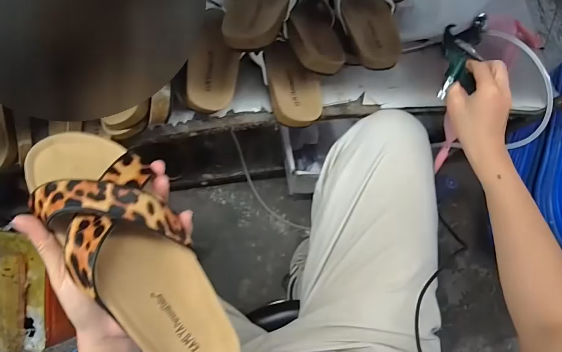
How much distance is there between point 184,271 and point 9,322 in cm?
58.2

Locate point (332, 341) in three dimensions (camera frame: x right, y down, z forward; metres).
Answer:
(0.060, 0.196, 0.408)

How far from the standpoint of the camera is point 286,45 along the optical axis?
1.708 feet

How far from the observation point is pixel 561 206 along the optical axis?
0.58 metres

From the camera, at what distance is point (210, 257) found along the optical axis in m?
0.94

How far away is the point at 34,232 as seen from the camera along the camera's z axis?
21.8 centimetres

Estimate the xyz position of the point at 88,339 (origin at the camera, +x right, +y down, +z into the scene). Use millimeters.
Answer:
(-158, 123, 247)

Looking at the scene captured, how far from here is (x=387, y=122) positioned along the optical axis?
499mm

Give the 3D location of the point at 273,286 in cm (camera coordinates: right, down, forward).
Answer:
(-2.1, 28.9, 94.6)

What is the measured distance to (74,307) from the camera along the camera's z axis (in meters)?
0.23

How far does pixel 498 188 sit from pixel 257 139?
64.2 cm

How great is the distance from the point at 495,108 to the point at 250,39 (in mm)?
295

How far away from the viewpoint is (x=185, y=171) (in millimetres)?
893

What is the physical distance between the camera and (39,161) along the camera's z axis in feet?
0.83

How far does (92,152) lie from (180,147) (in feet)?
1.93

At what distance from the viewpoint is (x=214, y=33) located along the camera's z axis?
50.2cm
